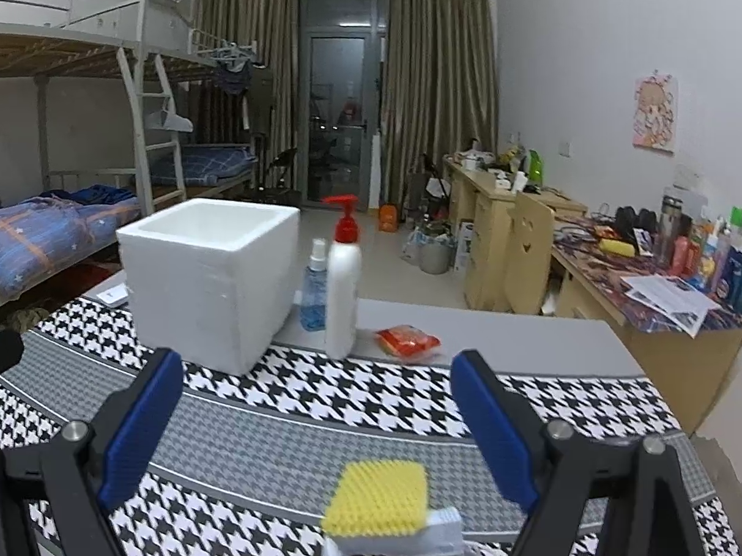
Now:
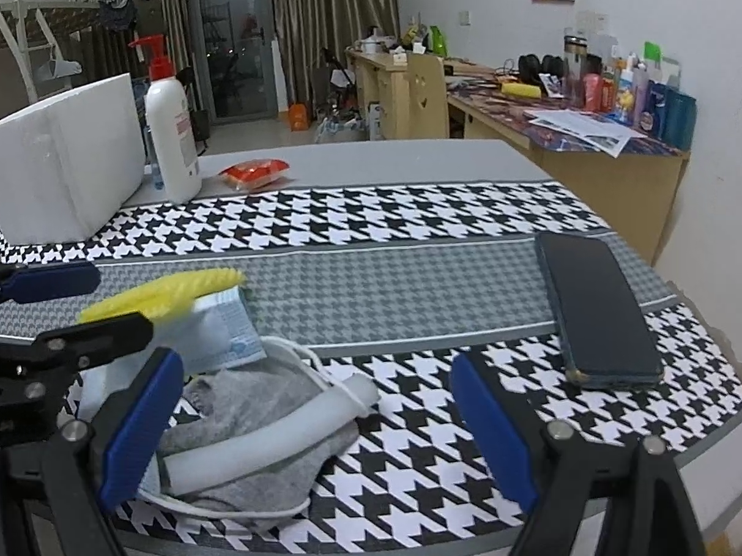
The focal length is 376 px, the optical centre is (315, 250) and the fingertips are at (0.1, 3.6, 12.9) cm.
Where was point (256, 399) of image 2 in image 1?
out of view
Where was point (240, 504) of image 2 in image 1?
out of view
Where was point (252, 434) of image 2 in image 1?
out of view
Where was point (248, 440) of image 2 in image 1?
out of view
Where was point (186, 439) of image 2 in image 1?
out of view
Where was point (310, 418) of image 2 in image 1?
out of view
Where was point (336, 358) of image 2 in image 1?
[488, 543]
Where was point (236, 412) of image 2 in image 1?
out of view
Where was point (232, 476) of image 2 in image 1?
out of view
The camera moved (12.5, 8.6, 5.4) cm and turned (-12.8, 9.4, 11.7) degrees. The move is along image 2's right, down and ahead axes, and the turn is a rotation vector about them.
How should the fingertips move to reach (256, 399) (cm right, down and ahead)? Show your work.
Same point in image 1: out of view, so can't triangulate
Estimated depth ≈ 17.4 cm
Right of the camera ≈ -2.9 cm
Down from the camera ≈ 7.4 cm
From the fingertips = (right, down, depth) - fingertips = (-2.9, 7.4, 17.4) - (0.1, 3.6, 12.9) = (-3.0, 3.8, 4.5) cm
Between the fingers? no
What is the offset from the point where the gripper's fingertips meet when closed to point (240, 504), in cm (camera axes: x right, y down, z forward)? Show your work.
Same point in image 1: out of view, so can't triangulate
Estimated depth ≈ 13.1 cm
Right of the camera ≈ -3.2 cm
Down from the camera ≈ 10.8 cm
From the fingertips = (right, down, depth) - fingertips = (-3.2, 10.8, 13.1) - (0.1, 3.6, 12.9) = (-3.3, 7.2, 0.2) cm
Between the fingers? no
